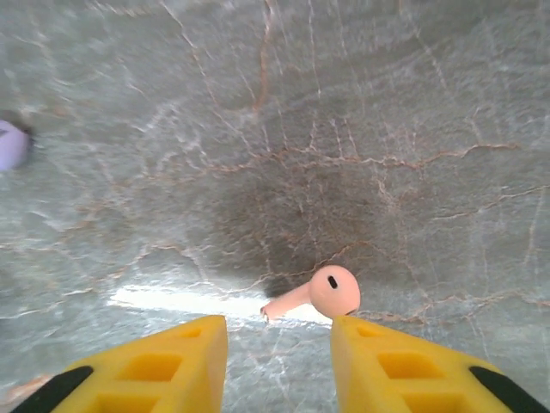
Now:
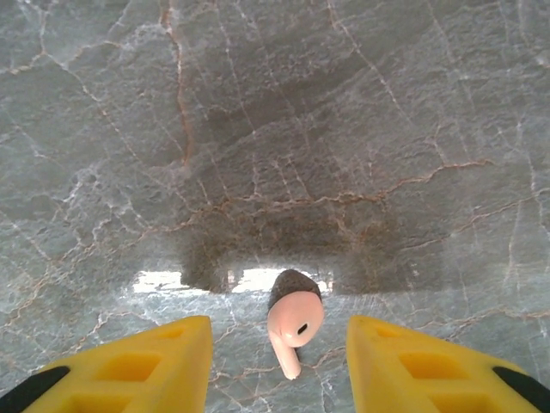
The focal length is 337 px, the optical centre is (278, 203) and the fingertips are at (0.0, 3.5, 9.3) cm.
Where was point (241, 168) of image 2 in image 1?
[303, 122]
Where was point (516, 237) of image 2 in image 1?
[537, 222]
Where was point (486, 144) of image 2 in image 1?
[517, 130]
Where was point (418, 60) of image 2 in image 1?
[466, 49]
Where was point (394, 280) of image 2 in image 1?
[422, 248]
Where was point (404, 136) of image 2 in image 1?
[447, 113]
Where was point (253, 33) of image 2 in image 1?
[334, 9]
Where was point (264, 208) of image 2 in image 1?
[316, 161]
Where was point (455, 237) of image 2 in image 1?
[482, 214]
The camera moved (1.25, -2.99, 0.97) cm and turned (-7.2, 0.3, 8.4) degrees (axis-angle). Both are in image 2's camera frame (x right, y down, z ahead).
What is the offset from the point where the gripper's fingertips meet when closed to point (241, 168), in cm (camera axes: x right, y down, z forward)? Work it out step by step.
Same point in image 1: (303, 122)
Lens distortion: small
With the camera's turn undone = (303, 122) rotated by (7.2, -0.3, -8.4) degrees = (286, 73)
Disparity in y = 73 - 168 = -95 px
Pixels from centre = 73 - 203 = -130 px
Depth = (focal length * move down - pixels from centre * move ahead) / disparity = (337 * (-2.99) - (-130) * 0.97) / (-95) = (-1007.63 - (-126.1)) / (-95) = -881.53 / (-95) = 9.3 cm
Right of the camera = (x - centre x) * depth / focal length = (241 - 278) * 9.3 / 337 = -1.0 cm
Down from the camera = (y - centre y) * depth / focal length = (168 - 203) * 9.3 / 337 = -1.0 cm
From the fingertips = (right, down, depth) - fingertips = (-1.0, -1.0, 9.3) - (0.0, 3.5, 9.3) = (-1.0, -4.5, 0.0) cm
Would the fingertips close on that exact spot? no
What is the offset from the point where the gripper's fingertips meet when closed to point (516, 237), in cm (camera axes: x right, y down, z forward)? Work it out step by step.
Same point in image 1: (537, 222)
Lens distortion: small
With the camera's turn undone = (537, 222) rotated by (7.2, -0.3, -8.4) degrees = (533, 142)
Disparity in y = 142 - 237 = -95 px
Pixels from centre = 142 - 203 = -61 px
Depth = (focal length * move down - pixels from centre * move ahead) / disparity = (337 * (-2.99) - (-61) * 0.97) / (-95) = (-1007.63 - (-59.17)) / (-95) = -948.46 / (-95) = 10.0 cm
Right of the camera = (x - centre x) * depth / focal length = (516 - 278) * 10.0 / 337 = 7.1 cm
Down from the camera = (y - centre y) * depth / focal length = (237 - 203) * 10.0 / 337 = 1.0 cm
From the fingertips = (right, down, depth) - fingertips = (7.1, 1.0, 10.0) - (0.0, 3.5, 9.3) = (7.1, -2.5, 0.7) cm
Would the fingertips close on that exact spot? no
